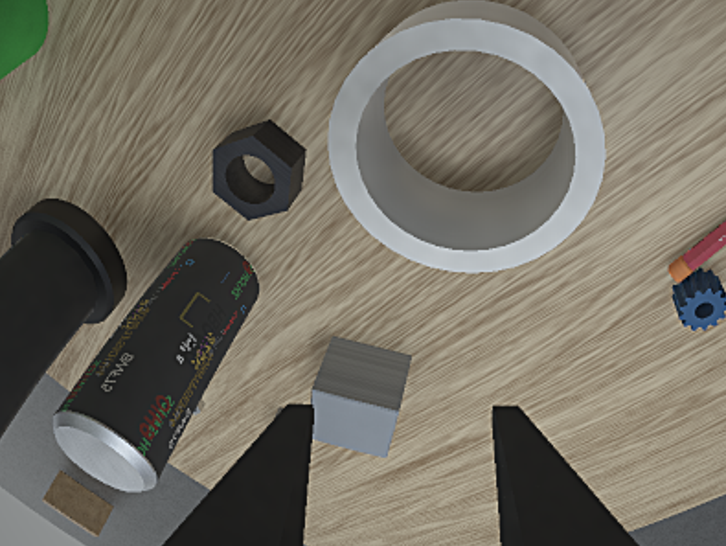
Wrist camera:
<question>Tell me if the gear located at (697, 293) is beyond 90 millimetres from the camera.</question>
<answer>yes</answer>
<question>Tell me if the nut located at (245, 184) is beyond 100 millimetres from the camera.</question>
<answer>yes</answer>
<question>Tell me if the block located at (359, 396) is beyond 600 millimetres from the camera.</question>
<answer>no</answer>
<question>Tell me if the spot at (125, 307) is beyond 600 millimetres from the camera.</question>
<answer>no</answer>
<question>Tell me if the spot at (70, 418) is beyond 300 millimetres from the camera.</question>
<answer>no</answer>
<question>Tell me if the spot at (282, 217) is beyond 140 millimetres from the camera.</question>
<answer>yes</answer>
